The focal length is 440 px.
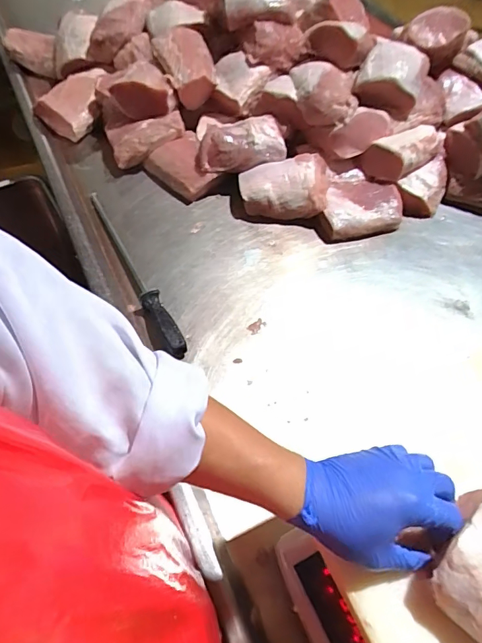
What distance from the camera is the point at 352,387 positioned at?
2.235 ft

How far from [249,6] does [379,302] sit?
0.66 m

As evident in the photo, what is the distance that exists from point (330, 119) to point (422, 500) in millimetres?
728

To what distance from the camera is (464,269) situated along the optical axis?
82.1 centimetres

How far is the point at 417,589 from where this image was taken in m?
0.37

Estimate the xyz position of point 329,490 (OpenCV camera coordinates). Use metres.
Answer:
(0.070, 0.135, 0.356)

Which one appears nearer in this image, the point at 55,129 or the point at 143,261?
the point at 143,261

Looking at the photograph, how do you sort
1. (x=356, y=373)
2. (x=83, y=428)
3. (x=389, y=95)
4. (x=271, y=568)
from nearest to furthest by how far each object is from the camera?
(x=83, y=428), (x=271, y=568), (x=356, y=373), (x=389, y=95)

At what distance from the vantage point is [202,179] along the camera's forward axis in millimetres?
867

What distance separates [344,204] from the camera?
848mm

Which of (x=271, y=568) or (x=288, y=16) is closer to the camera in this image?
(x=271, y=568)

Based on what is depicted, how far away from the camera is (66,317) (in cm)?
30.5

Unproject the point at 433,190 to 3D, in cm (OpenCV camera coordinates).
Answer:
(37.5, -25.5, 86.7)

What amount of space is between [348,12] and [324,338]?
2.287ft

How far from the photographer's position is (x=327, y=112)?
0.84m

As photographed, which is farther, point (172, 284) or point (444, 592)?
point (172, 284)

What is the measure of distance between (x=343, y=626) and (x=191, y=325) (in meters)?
0.45

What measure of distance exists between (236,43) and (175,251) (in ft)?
1.71

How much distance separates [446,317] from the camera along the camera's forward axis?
75.8 centimetres

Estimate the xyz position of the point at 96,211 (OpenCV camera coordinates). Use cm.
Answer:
(-28.0, -21.3, 86.2)

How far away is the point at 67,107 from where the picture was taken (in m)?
0.99

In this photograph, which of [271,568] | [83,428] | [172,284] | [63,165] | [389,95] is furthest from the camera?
[63,165]

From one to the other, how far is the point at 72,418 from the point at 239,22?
93.2 cm
